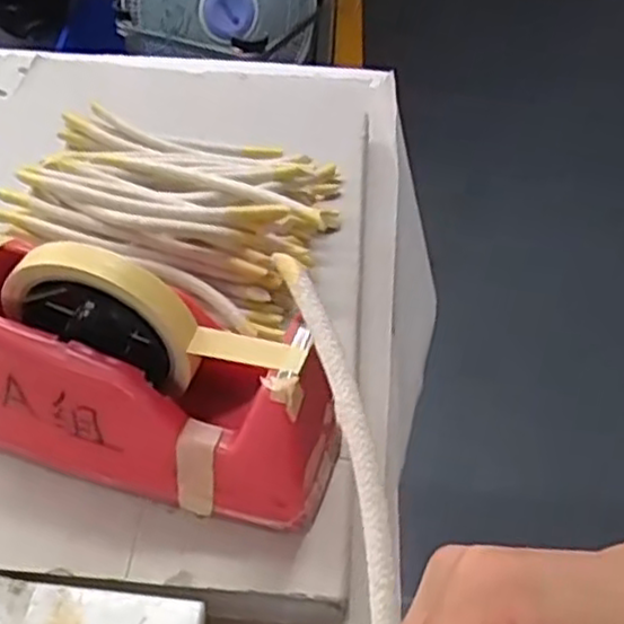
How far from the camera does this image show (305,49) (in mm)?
1636

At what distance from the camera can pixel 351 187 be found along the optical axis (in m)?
0.598

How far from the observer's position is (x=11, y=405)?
379 mm

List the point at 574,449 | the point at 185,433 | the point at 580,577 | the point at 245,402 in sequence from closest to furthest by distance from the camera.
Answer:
the point at 580,577
the point at 185,433
the point at 245,402
the point at 574,449

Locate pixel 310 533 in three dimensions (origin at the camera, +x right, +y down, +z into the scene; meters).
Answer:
(-0.001, 0.108, 0.386)

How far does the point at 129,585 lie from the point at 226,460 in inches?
2.94

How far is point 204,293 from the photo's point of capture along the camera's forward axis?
48.1 cm

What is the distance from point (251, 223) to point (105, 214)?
9.4 cm

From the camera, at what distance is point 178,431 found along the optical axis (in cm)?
36.7

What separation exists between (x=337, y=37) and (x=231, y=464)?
199.3 centimetres

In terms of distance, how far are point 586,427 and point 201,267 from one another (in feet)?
6.339

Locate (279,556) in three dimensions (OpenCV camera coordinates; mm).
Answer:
(-16, 117, 378)

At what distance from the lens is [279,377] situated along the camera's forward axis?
342 millimetres

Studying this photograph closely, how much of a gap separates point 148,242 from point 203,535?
190 mm

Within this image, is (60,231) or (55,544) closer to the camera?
(55,544)

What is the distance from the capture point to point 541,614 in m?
0.244

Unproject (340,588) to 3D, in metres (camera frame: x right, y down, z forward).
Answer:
(0.013, 0.130, 0.371)

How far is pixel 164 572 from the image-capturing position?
372mm

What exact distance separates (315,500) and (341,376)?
0.129m

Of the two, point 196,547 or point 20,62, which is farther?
point 20,62

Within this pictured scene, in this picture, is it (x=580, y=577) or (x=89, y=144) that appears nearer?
(x=580, y=577)

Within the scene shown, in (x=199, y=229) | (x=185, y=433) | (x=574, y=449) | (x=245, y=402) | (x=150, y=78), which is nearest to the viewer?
(x=185, y=433)

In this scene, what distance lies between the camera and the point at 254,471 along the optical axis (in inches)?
14.45
